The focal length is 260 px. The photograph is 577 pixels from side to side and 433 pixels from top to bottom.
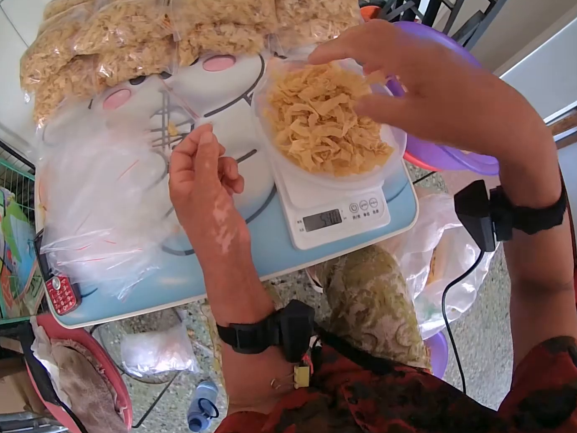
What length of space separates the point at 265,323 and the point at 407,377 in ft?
0.623

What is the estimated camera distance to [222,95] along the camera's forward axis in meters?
0.336

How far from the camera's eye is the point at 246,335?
24.3cm

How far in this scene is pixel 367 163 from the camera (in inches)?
10.07

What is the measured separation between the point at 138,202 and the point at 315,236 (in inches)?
8.64

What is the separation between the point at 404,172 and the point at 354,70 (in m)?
0.201

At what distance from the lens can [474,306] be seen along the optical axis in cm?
91.1

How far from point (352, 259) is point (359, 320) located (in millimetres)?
99

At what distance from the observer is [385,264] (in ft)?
1.169

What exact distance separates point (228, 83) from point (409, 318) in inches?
18.37

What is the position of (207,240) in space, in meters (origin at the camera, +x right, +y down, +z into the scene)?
(-0.071, 0.021, 0.217)

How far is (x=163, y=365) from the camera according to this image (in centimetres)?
62.6

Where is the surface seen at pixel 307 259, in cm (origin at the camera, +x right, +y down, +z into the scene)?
(2.3, 5.2, 31.2)

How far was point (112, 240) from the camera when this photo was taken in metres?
0.258

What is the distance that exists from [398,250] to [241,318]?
1.272 feet

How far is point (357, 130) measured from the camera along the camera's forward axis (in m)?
0.247

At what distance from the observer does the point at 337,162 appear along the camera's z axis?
26.2cm

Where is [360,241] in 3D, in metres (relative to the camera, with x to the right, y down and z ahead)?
(0.093, 0.032, 0.321)
